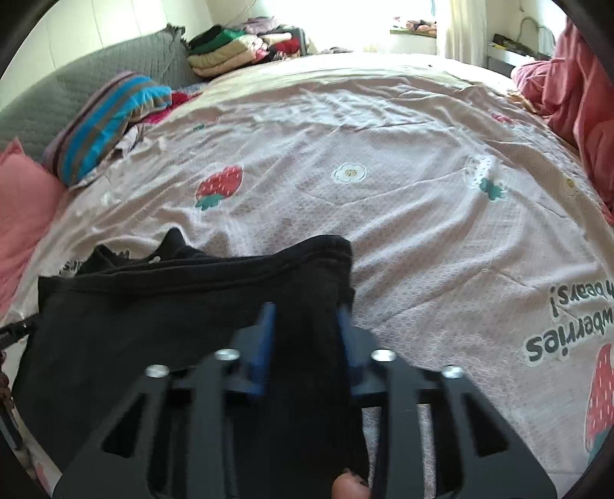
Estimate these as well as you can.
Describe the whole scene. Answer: A black gripper reaches over a bed where a dark piece of clothing is laid out on a pale sheet printed with strawberries. Pillows, including a striped one, sit on the left, and a pile of folded clothes is at the back. Pink fabric hangs at the right edge.
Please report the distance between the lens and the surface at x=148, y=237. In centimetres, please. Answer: 21.7
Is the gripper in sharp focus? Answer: No, the gripper in the foreground looks blurry, while the bedding behind it is clearer.
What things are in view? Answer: A dark garment, a printed bedsheet, a striped pillow, other pillows, a stack of folded clothes, some pink fabric and a black gripper are in view.
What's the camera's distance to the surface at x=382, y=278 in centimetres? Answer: 14.6
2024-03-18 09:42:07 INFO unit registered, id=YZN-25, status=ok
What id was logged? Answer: The logged id is YZN-25.
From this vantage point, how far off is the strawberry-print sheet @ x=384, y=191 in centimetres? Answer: 19.5
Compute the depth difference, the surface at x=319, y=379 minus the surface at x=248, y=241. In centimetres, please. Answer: -8.7
